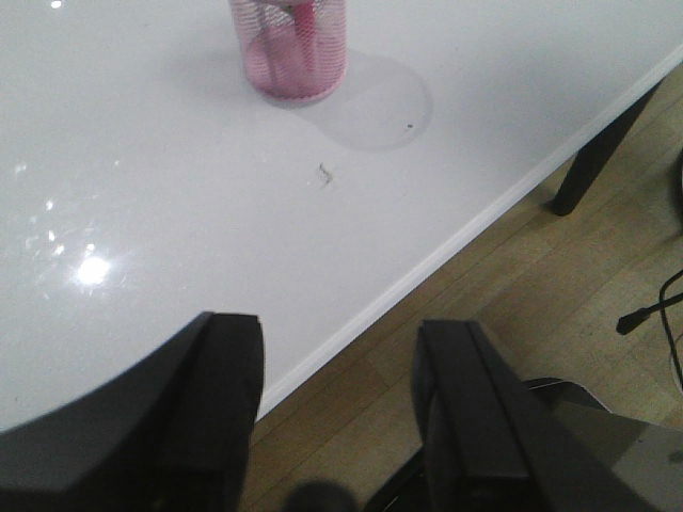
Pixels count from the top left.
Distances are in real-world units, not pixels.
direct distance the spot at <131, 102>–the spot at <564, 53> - 13 inches
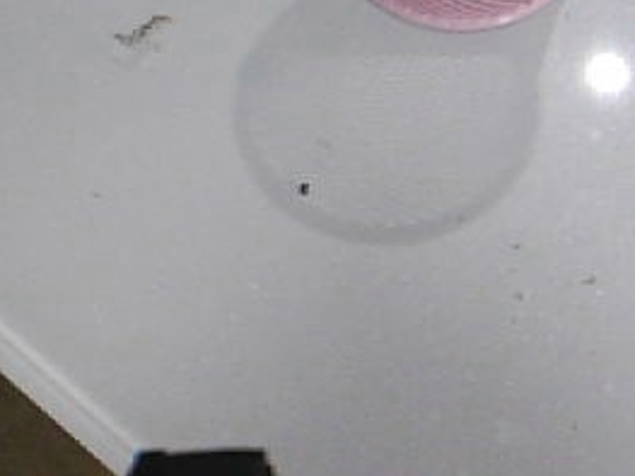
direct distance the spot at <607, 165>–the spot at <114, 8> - 6 inches
